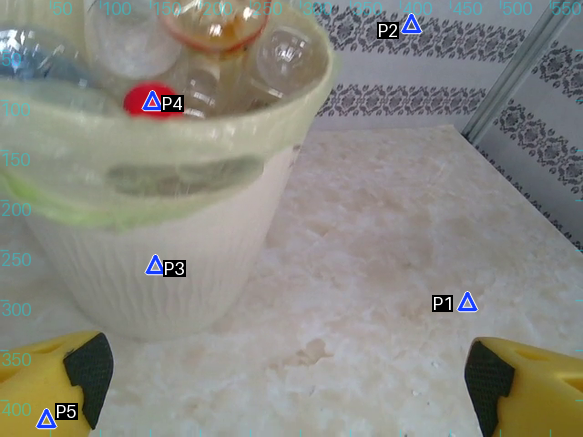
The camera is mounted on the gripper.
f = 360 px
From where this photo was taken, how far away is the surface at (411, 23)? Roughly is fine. 63 cm
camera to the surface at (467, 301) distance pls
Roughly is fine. 53 cm
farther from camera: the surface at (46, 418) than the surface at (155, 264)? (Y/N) N
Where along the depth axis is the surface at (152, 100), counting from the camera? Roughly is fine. 19 cm
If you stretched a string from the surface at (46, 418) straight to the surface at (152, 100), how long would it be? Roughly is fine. 16 cm
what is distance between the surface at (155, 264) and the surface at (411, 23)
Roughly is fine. 62 cm
